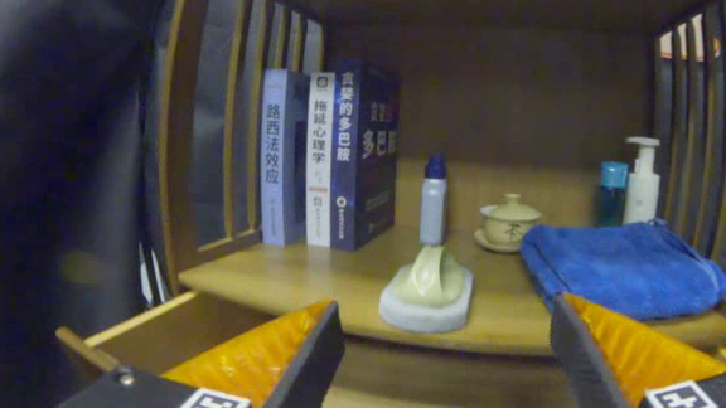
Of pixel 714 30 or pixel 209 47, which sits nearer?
pixel 714 30

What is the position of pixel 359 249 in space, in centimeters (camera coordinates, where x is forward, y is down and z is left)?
(52.8, 6.8, 0.5)

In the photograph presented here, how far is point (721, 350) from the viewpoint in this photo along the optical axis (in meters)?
0.234

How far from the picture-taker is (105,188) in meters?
0.629

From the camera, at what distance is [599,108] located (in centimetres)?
52.4

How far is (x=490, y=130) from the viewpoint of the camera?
590 mm

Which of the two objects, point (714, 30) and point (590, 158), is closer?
point (714, 30)

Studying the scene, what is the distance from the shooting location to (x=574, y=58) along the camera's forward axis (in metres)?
0.521

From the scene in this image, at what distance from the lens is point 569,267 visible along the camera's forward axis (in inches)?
12.64

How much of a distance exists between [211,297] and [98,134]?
1.423ft

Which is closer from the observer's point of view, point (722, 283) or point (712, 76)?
point (722, 283)

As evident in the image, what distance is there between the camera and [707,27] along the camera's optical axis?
0.941 feet

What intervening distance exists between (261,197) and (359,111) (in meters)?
0.177

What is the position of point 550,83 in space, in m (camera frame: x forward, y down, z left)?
(0.544, -0.204, -0.276)

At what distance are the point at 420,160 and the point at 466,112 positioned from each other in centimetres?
11.2

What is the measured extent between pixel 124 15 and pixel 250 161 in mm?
427

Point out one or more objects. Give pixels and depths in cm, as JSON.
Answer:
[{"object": "lidded tea cup", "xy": [508, 223], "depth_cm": 48.5}, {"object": "countertop", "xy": [288, 283], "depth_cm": 41.2}, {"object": "small spray bottle", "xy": [434, 198], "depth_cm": 53.3}, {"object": "folded blue towel", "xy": [627, 266], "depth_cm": 30.9}, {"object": "white pump bottle", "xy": [643, 180], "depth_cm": 43.9}]

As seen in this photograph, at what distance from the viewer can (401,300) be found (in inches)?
12.98
